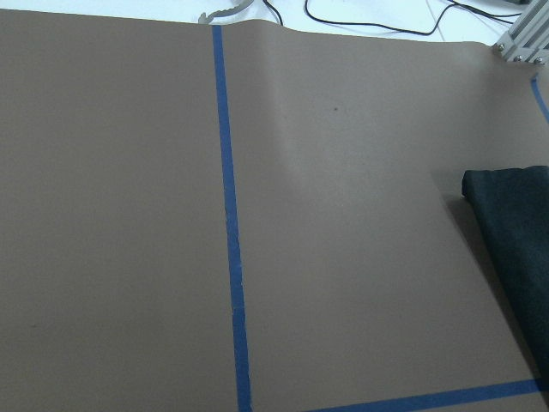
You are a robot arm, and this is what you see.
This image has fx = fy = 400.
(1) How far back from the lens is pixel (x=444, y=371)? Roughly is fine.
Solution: 32 centimeters
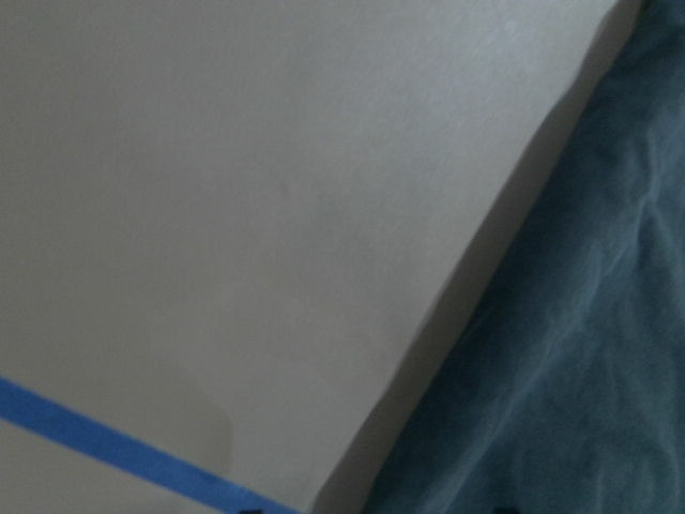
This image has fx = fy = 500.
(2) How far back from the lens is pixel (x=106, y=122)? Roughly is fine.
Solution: 14 centimeters
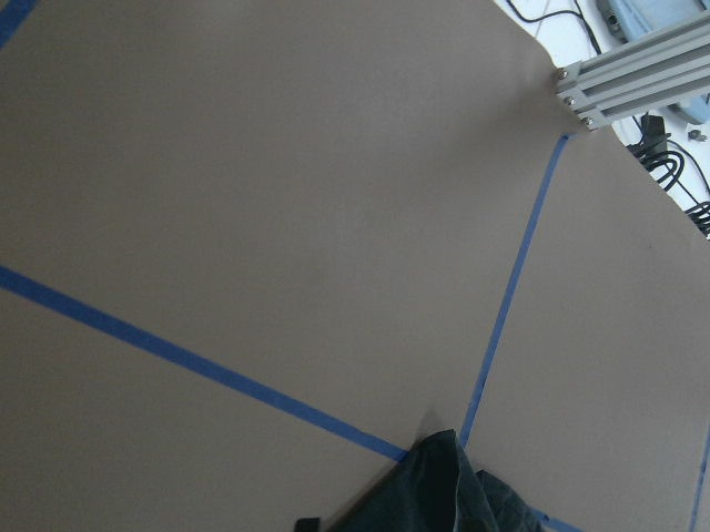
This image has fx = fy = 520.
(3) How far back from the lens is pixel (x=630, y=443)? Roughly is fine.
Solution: 53 centimeters
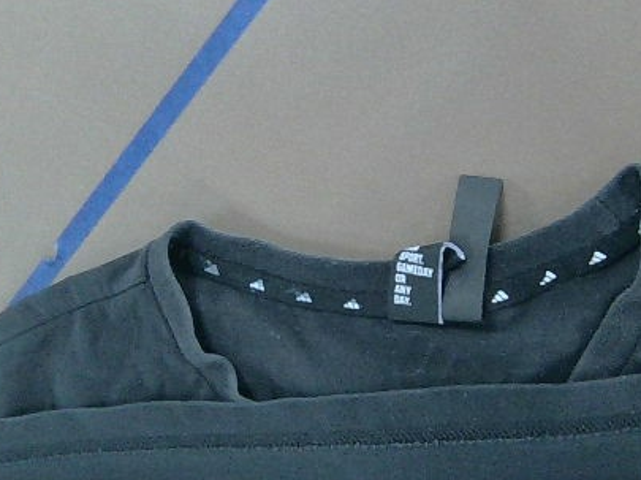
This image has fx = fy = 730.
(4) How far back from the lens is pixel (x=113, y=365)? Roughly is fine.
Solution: 33 centimeters
